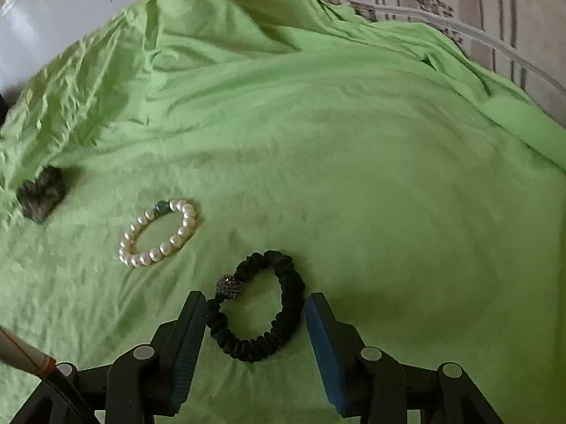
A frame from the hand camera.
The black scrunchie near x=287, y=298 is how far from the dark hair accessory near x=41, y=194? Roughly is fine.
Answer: Around 41 centimetres.
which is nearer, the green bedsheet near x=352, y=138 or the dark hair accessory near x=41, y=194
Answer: The green bedsheet, by the look of it.
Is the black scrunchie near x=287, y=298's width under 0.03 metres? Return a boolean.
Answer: False
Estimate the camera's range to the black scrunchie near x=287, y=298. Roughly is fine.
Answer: 13 centimetres.
